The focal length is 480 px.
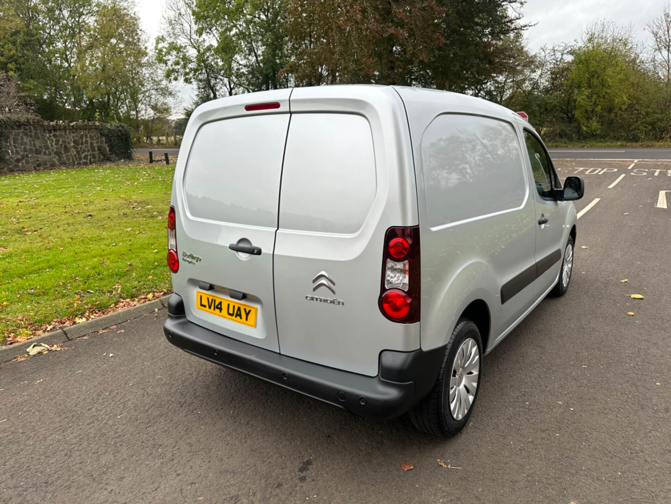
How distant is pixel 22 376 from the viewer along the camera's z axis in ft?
12.3

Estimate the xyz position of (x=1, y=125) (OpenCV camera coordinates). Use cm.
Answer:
(-1339, -506, 1919)

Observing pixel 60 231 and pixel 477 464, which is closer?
pixel 477 464

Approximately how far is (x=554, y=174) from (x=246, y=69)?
4187cm

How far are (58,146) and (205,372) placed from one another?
72.0 feet

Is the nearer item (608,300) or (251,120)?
(251,120)

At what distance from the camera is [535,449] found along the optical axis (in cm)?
270

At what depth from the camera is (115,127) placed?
23.9 metres

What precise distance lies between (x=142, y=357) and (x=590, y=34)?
1515 inches

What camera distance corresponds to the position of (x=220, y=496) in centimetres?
240

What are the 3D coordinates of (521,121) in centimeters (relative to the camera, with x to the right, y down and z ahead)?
(149, -104, 384)

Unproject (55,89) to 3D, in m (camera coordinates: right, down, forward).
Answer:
(-23.47, -13.62, 40.09)

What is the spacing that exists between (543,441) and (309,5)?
18.9 meters

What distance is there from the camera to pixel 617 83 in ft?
107

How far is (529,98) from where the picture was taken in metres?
34.9

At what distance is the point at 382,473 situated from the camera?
255 cm

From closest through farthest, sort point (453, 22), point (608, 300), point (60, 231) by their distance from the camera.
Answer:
1. point (608, 300)
2. point (60, 231)
3. point (453, 22)

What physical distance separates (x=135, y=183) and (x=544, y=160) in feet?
44.3

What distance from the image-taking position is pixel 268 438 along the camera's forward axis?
2854mm

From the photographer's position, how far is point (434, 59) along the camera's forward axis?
1978cm

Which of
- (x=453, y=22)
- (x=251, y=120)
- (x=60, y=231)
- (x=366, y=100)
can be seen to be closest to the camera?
(x=366, y=100)

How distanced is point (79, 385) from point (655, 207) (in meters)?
12.1
